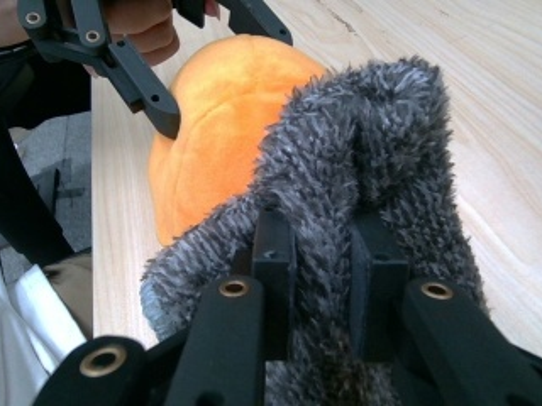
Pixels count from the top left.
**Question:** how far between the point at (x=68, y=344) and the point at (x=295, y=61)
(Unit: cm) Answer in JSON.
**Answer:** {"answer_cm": 28.5}

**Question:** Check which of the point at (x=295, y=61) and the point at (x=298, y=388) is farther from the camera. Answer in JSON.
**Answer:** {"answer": "point at (x=295, y=61)"}

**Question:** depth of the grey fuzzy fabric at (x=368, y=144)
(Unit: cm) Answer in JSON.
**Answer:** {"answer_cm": 7.4}

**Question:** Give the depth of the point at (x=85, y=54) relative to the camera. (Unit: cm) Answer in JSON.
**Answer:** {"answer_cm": 15.0}

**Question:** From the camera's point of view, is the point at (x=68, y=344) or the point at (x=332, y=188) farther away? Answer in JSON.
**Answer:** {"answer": "point at (x=68, y=344)"}

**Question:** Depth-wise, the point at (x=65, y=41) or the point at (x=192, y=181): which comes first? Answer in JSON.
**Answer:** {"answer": "point at (x=192, y=181)"}

